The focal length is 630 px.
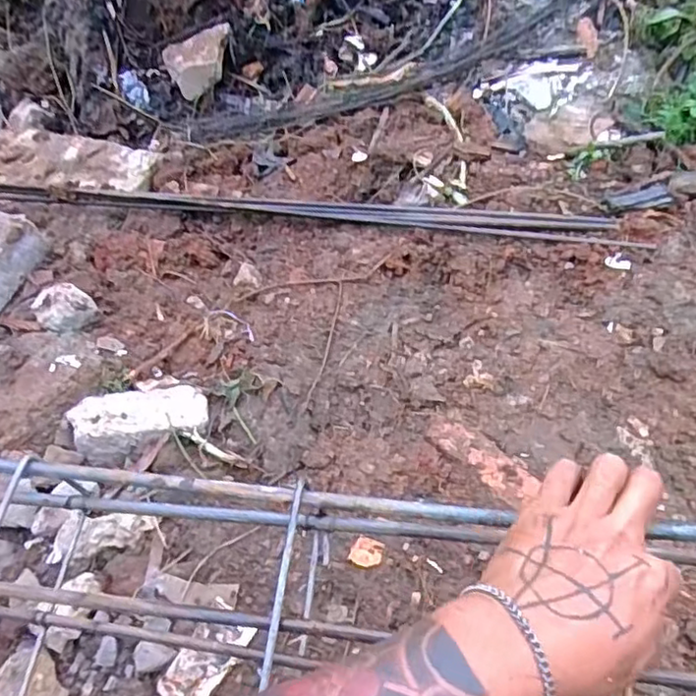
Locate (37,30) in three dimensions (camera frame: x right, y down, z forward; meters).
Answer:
(-0.721, -0.737, 1.458)

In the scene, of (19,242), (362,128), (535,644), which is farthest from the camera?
(362,128)

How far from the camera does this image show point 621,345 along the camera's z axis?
761mm

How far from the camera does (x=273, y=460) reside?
27.81 inches

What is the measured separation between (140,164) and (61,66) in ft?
1.606

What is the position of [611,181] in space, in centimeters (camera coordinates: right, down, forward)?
(38.2, -24.1, 90.8)

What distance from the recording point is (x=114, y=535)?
673 mm

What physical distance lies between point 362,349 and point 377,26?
732 mm

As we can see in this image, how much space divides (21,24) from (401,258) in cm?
126.5

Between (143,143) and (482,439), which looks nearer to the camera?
(482,439)

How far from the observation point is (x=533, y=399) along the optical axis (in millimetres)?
719

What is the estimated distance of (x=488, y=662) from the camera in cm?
25.0

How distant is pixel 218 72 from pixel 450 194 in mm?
618

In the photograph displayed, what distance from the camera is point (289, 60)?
3.976ft

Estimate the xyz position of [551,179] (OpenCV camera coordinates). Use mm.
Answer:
(298, -246, 916)

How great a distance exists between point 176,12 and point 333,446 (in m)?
1.071

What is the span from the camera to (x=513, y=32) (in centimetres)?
107.5

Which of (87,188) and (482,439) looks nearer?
(482,439)

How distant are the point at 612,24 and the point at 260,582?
1000 mm

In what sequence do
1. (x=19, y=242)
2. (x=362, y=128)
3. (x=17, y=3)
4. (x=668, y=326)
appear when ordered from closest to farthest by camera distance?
(x=668, y=326) → (x=19, y=242) → (x=362, y=128) → (x=17, y=3)

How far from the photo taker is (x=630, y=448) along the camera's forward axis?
2.256ft

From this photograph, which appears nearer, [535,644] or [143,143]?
[535,644]

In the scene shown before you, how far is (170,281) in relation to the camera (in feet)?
3.056
